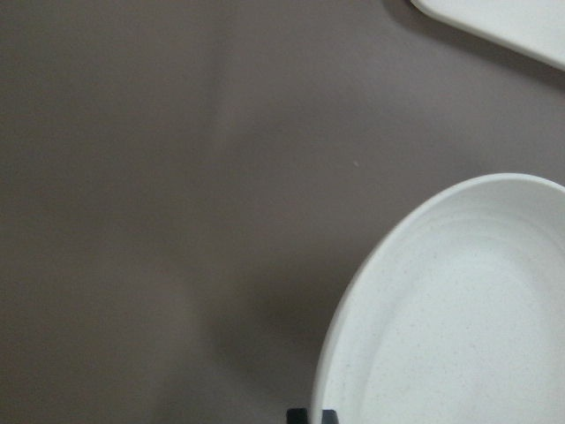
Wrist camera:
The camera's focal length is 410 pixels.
Operator: checking depth order, the surface at column 372, row 247 or the surface at column 415, row 259 nearer the camera?
Robot: The surface at column 415, row 259
Operator: Measure how far the surface at column 111, row 18 and the surface at column 415, row 259 are from each other.
Robot: 19.4 centimeters
Operator: Which lies at the greater depth: the surface at column 542, row 136 or the surface at column 111, row 18?
Robot: The surface at column 542, row 136
Operator: Give me the range from the camera to the surface at column 316, row 124.
Robot: 23.6 centimeters
Operator: In this picture, how far from the camera is the surface at column 93, row 285?
Robot: 21.3 centimeters
Operator: What depth does the camera see the surface at column 103, row 241 at?
Robot: 21.3 centimeters
